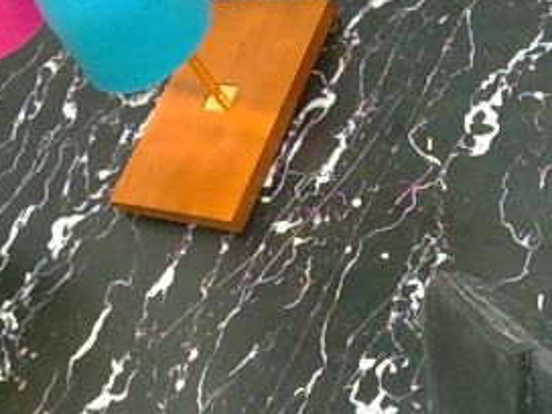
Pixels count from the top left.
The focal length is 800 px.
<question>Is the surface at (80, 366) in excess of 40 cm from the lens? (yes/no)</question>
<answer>yes</answer>
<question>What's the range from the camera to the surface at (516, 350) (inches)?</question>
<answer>Maybe 4.2 in.</answer>
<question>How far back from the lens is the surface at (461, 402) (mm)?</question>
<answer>Depth: 129 mm.</answer>
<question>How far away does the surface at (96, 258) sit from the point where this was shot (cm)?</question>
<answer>Depth: 63.2 cm.</answer>
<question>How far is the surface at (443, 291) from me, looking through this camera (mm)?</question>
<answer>That's 140 mm.</answer>
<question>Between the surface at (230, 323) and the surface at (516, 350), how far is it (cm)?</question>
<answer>45.0 cm</answer>
